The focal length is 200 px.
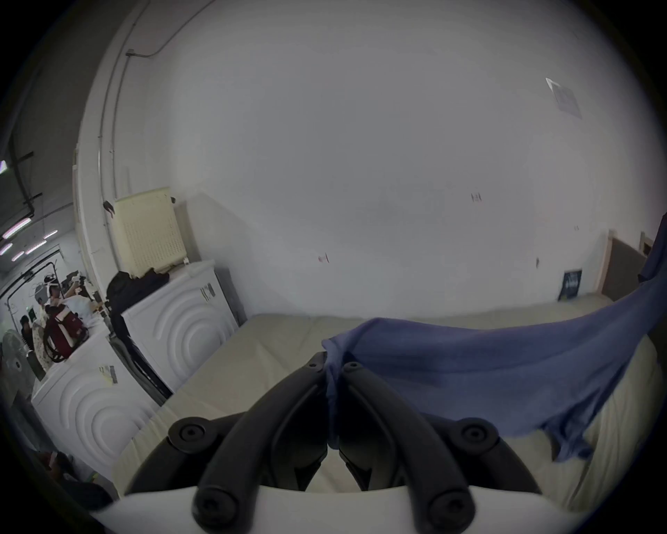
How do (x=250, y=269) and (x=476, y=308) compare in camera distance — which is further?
(x=250, y=269)

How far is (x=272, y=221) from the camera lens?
0.863 m

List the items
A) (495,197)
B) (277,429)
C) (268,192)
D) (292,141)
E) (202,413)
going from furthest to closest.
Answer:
1. (268,192)
2. (292,141)
3. (495,197)
4. (202,413)
5. (277,429)

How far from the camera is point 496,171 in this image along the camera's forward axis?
1.675 ft

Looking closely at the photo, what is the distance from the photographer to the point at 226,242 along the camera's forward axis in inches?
39.35

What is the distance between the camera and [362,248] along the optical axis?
0.788 meters

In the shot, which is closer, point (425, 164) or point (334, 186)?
point (425, 164)

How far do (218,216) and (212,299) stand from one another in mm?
452

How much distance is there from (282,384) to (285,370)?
604 millimetres

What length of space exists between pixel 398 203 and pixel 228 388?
2.911 feet

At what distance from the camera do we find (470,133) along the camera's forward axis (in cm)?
49.1

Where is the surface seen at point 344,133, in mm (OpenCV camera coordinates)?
(38, -506, 633)

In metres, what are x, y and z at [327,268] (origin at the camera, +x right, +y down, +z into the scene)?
(-0.029, 0.003, 0.869)

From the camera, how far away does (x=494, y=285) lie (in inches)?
26.21

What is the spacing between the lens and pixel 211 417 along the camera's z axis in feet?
1.337

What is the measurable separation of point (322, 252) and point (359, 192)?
296mm

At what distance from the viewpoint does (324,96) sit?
0.587 m

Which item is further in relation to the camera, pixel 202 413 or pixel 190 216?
pixel 190 216

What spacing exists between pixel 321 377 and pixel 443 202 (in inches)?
28.99

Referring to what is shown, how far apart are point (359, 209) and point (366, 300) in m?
0.398

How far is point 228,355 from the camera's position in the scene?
2.241 ft

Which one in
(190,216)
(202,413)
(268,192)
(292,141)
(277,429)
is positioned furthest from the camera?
(190,216)

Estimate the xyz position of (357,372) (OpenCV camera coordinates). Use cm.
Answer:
(1.1, 4.9, 8.3)
